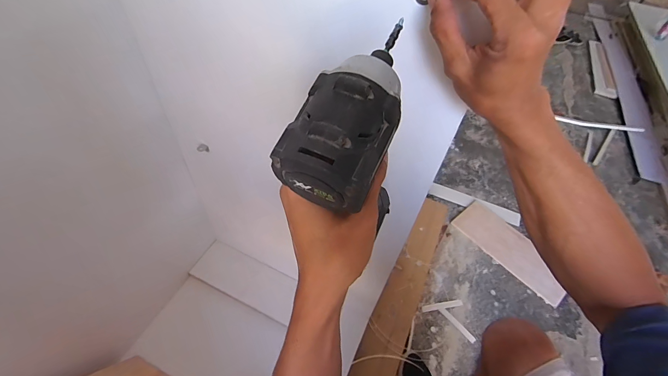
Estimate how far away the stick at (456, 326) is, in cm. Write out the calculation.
Edges: (441, 308), (474, 342)
Actual size ≈ 13.8 cm
Apparent size = √((474 - 441)² + (342 - 308)²) = 47 px
Focal length ≈ 320 px
Distance = focal length · actual size / apparent size = 320 · 13.8 / 47 = 94.0 cm
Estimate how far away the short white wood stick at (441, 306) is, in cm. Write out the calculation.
Edges: (421, 309), (462, 302)
Actual size ≈ 12.7 cm
Apparent size = √((462 - 421)² + (309 - 302)²) = 42 px
Distance = focal length · actual size / apparent size = 320 · 12.7 / 42 = 96.8 cm
